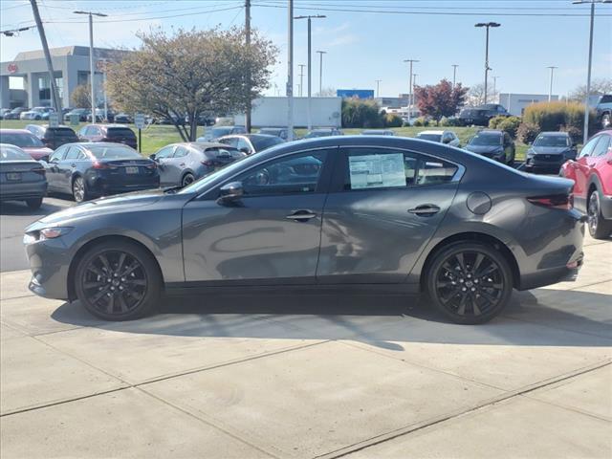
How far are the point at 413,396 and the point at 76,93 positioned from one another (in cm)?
8160

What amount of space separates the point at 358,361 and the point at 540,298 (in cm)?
277

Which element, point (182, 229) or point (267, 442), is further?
point (182, 229)

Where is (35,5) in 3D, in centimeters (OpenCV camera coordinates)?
(-1337, -1110, 3412)

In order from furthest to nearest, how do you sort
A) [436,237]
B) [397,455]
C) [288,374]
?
1. [436,237]
2. [288,374]
3. [397,455]

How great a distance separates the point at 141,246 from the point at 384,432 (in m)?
3.14

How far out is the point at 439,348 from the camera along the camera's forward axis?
17.8ft

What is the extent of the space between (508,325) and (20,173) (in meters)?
11.6

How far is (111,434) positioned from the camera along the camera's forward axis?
3930 millimetres

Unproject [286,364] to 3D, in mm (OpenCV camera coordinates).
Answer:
(-144, 992, 5055)

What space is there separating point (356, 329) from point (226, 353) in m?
1.21

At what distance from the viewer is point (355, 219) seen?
602 centimetres

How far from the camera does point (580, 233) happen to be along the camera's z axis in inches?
242

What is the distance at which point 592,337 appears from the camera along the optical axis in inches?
226

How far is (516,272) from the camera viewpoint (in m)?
6.05

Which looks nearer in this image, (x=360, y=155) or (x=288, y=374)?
(x=288, y=374)

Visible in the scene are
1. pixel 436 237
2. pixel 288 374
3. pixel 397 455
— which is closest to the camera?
pixel 397 455

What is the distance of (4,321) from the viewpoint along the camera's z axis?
20.8 feet

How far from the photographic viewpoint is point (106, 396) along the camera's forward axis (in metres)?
4.49

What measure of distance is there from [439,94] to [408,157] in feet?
199

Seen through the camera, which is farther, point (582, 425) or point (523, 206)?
point (523, 206)

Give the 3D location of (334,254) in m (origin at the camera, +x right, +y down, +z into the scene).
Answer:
(0.25, 0.22, 6.04)

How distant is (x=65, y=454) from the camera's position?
3715mm
